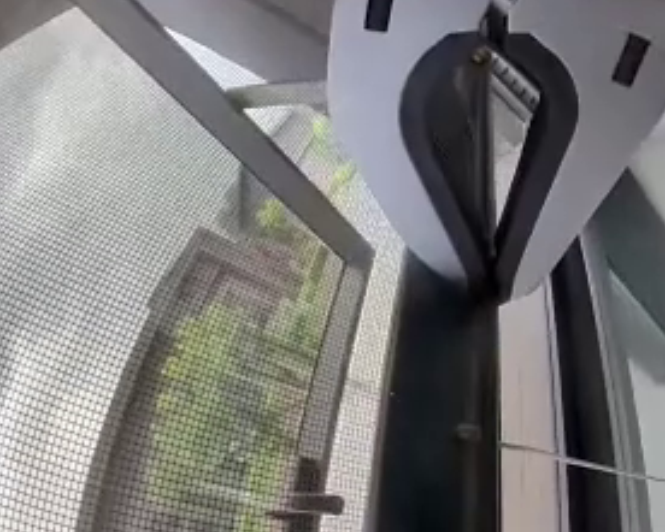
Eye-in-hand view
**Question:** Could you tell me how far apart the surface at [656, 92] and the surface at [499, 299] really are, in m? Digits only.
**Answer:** 0.087

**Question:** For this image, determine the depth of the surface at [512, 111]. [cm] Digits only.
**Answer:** 38.6

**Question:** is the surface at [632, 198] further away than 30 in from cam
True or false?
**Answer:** False

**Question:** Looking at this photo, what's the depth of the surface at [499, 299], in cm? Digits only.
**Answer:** 13.0

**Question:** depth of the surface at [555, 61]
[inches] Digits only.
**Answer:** 3.2

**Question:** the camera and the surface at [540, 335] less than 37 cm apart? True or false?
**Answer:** True

